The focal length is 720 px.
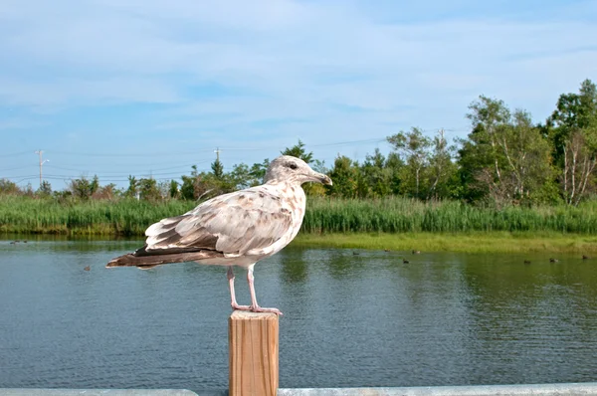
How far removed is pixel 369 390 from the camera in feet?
7.66

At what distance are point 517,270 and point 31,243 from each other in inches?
644

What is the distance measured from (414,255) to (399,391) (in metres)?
18.9

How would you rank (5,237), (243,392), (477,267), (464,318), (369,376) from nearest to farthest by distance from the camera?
(243,392) → (369,376) → (464,318) → (477,267) → (5,237)

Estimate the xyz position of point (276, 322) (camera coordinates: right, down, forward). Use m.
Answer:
(-0.08, 0.42, 2.44)

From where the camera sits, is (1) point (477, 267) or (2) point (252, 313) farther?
(1) point (477, 267)

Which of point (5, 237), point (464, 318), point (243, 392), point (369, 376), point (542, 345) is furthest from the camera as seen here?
point (5, 237)

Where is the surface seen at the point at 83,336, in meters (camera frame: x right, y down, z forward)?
(-3.09, 1.99, 10.38)

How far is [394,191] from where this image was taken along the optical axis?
133 feet

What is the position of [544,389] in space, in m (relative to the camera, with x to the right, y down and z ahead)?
(0.78, 0.60, 2.28)

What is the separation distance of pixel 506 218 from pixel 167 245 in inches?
907

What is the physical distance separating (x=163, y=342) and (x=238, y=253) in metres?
6.96

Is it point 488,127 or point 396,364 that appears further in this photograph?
point 488,127

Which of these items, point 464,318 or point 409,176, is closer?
point 464,318

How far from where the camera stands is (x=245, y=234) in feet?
11.3

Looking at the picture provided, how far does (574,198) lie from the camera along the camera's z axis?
115 ft

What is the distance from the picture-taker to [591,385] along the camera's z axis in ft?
7.64

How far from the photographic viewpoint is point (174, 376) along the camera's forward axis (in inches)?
329

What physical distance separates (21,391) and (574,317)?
1100cm

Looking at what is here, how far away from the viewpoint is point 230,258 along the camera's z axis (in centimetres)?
343

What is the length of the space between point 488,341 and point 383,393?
8.37 meters

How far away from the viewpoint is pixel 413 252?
21.5m

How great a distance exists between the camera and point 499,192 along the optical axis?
31891 millimetres
